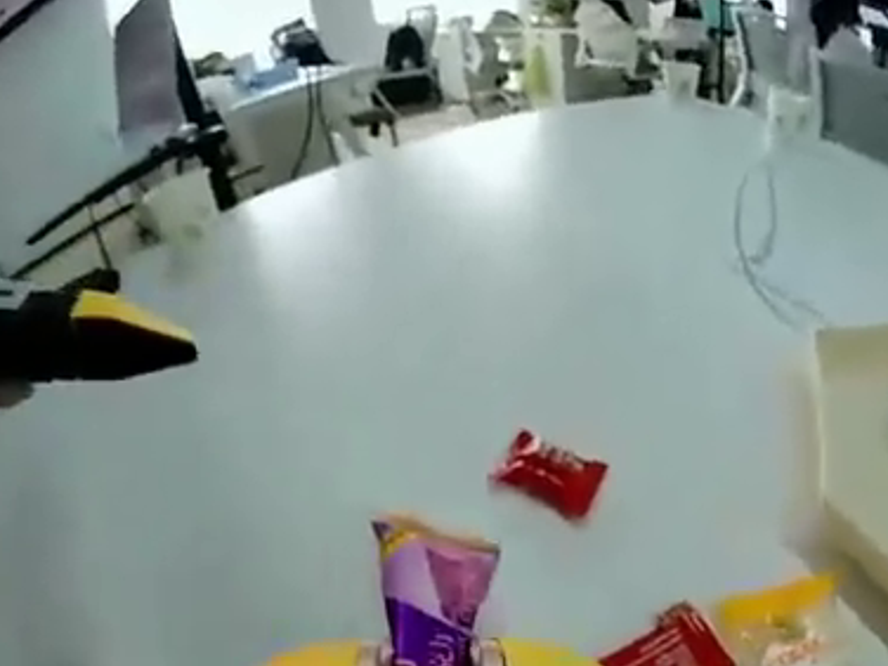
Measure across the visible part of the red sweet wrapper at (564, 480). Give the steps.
Real size ≈ 4.4 cm
Edge pixels: (507, 453), (596, 496)
Size in the image = √((596 - 507)² + (496 - 453)²) = 99 px
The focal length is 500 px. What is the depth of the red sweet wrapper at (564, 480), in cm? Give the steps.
Depth = focal length × real size / size in the image = 500 × 4.4 / 99 = 22.2 cm
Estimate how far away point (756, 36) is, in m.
1.26
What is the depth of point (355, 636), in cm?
17.6
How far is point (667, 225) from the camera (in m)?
0.36
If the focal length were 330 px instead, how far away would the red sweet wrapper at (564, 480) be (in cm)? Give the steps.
Depth = focal length × real size / size in the image = 330 × 4.4 / 99 = 14.7 cm
